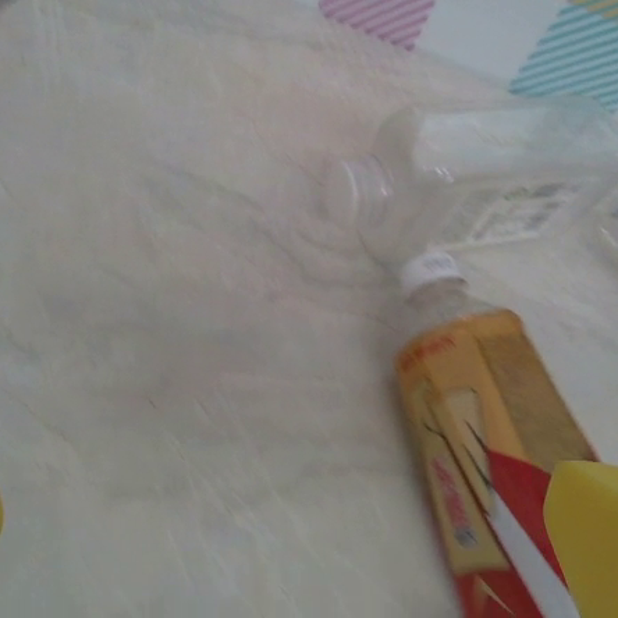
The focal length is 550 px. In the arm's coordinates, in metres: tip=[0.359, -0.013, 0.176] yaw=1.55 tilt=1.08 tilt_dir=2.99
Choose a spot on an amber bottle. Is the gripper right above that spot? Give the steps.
Amber bottle: pixel (478, 409)
Spot straight below the gripper: (178, 592)
Gap right in the image ≈ 0.111 m
Gap up in the image ≈ 0.061 m
Image right, in the arm's axes = (cos(yaw), sin(yaw)) = (cos(1.55), sin(1.55)) = (0.021, 1.000)
Image up, in the arm's axes = (-sin(yaw), cos(yaw)) = (-1.000, 0.021)
Move = gap right × image right + gap up × image up = 0.111 × (0.021, 1.000) + 0.061 × (-1.000, 0.021) = (-0.059, 0.112) m
Goal = tip + move = (0.359, -0.013) + (-0.059, 0.112) = (0.300, 0.099) m
Distance to move = √((-0.059)² + 0.112²) = 0.127 m
Lined up (within 0.02 m)? 0.127 ≥ 0.02, so no
